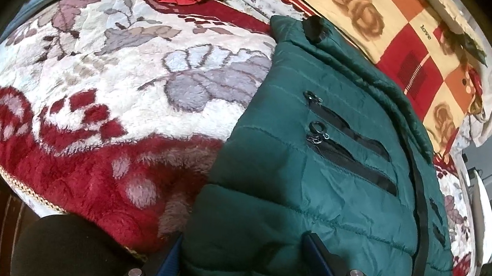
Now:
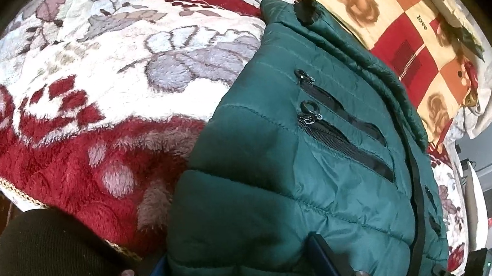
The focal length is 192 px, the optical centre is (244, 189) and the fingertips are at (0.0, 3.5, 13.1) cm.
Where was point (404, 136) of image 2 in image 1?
[409, 150]
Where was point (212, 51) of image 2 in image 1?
[226, 71]
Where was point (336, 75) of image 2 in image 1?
[343, 93]
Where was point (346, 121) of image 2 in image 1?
[352, 139]
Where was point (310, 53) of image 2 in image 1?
[318, 72]
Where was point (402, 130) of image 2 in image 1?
[407, 144]
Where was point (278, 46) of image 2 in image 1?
[288, 67]
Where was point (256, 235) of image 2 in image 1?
[266, 243]
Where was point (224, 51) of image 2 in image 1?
[238, 72]
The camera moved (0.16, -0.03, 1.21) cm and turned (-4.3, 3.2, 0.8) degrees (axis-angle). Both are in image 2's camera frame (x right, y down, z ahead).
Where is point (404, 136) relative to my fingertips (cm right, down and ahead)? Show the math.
Same point in image 1: (409, 150)
Lens distortion: too large to triangulate
Estimated depth ≈ 17.4 cm
Right of the camera ≈ 20.5 cm
Down from the camera ≈ -6.8 cm
Offset = (right, down, depth) - fingertips = (20.5, -6.8, 17.4) - (0.0, 3.5, 13.1) = (20.5, -10.3, 4.3) cm
Between the fingers? no
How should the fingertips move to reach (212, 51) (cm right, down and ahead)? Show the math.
Same point in image 1: (226, 71)
Lens distortion: too large to triangulate
Estimated depth ≈ 14.0 cm
Right of the camera ≈ -3.0 cm
Down from the camera ≈ -12.7 cm
Offset = (right, down, depth) - fingertips = (-3.0, -12.7, 14.0) - (0.0, 3.5, 13.1) = (-3.0, -16.2, 0.9) cm
Between the fingers? no
